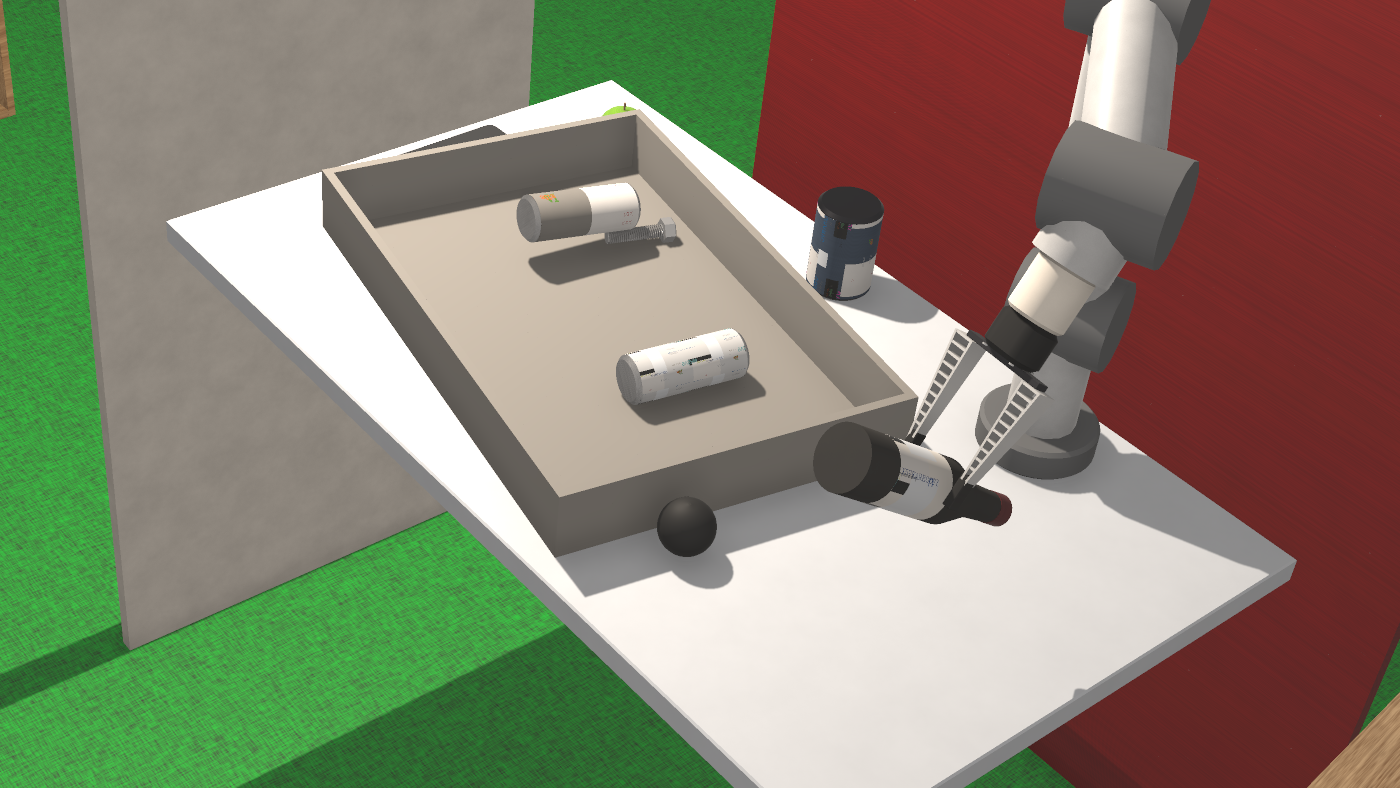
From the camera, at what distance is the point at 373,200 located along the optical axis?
7.625 ft

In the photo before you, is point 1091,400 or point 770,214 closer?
point 770,214

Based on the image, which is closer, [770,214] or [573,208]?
[573,208]

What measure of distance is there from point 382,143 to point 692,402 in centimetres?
78.5

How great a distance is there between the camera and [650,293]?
2277 millimetres

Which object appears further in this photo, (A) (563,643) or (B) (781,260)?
(A) (563,643)

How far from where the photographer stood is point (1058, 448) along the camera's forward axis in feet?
6.81

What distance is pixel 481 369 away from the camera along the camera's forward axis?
2.14 m

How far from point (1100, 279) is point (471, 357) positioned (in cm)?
74.0

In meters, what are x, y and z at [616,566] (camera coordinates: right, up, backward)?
(-0.078, -0.162, -1.925)

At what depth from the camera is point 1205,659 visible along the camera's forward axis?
259.1 cm

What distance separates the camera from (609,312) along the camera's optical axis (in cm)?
224.1

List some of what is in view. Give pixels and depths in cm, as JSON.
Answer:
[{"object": "bolt", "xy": [645, 232], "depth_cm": 234.4}]

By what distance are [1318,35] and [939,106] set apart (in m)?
0.58

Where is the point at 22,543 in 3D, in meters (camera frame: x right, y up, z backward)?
(-1.007, -0.222, -3.051)

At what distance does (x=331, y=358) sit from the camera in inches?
83.95

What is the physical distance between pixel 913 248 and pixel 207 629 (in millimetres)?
1145

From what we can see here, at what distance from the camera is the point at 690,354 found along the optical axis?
2.11 meters
